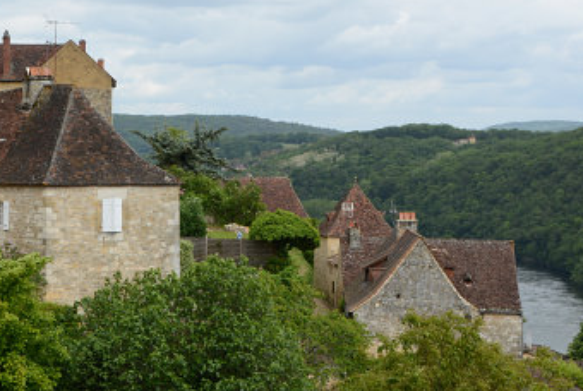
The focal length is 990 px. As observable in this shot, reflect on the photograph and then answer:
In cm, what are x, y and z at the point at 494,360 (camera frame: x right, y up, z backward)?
(398, -327, -2012)

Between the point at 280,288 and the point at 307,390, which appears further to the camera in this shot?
the point at 280,288

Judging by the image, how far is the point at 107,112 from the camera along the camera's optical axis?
55866 millimetres

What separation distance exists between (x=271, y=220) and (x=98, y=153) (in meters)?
16.0

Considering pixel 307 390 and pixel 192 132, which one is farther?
pixel 192 132

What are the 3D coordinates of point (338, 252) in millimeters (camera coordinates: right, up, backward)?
(2270, -2819, -48998)

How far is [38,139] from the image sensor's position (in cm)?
3231

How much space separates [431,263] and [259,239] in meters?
8.70

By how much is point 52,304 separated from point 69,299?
3039 mm

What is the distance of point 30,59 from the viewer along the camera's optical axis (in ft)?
194

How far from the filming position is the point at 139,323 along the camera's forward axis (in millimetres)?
22309

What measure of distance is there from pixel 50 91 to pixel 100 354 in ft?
47.6

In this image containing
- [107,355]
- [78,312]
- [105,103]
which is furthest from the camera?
[105,103]

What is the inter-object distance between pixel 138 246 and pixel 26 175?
13.9 feet

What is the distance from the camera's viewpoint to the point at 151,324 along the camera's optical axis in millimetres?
22527

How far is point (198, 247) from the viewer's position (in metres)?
46.1

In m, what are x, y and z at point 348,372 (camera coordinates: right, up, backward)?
(1.55, -4.87, -27.44)

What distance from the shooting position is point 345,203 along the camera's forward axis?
52568 mm

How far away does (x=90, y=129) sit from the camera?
106ft

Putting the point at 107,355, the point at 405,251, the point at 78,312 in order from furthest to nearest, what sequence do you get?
1. the point at 405,251
2. the point at 78,312
3. the point at 107,355

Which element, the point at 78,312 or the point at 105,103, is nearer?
the point at 78,312

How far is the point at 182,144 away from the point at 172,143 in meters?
0.69

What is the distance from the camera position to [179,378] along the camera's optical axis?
21.8 m
